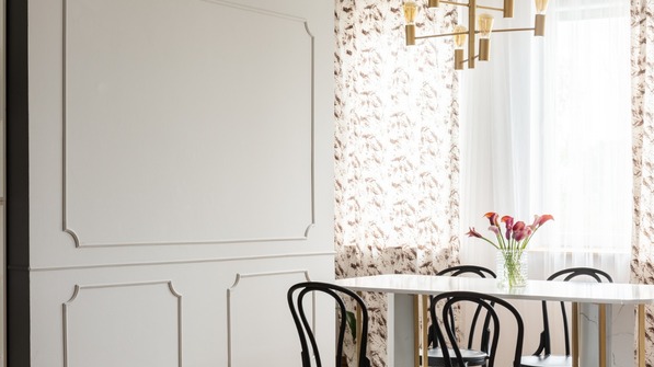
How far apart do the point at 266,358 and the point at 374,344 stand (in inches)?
58.1

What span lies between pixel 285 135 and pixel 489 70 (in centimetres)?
152

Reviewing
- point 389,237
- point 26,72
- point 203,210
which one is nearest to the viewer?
point 26,72

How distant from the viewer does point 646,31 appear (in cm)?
585

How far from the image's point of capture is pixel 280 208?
5.96 m

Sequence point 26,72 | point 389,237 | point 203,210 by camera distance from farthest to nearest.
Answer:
point 389,237, point 203,210, point 26,72

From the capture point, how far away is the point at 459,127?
6.62 m

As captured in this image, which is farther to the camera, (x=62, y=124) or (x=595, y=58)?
(x=595, y=58)

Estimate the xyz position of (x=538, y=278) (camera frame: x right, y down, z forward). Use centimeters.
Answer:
(140, 63, 627)

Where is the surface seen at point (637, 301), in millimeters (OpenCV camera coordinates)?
(1208, 461, 3678)

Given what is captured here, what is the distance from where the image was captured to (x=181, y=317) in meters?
5.27

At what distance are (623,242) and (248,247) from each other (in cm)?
235

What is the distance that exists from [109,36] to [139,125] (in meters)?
0.50

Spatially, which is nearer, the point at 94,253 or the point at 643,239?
the point at 94,253

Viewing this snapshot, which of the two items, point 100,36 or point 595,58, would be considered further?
point 595,58

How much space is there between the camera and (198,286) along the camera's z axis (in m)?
5.39

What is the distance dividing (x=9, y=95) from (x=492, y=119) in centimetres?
323

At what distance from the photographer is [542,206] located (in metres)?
6.23

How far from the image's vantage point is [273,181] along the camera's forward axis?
5916 mm

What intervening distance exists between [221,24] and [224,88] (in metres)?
0.37

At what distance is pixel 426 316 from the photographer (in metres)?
4.43

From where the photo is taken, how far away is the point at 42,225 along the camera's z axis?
460 centimetres

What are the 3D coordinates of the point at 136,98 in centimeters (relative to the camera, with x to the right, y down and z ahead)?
(-103, -46, 507)
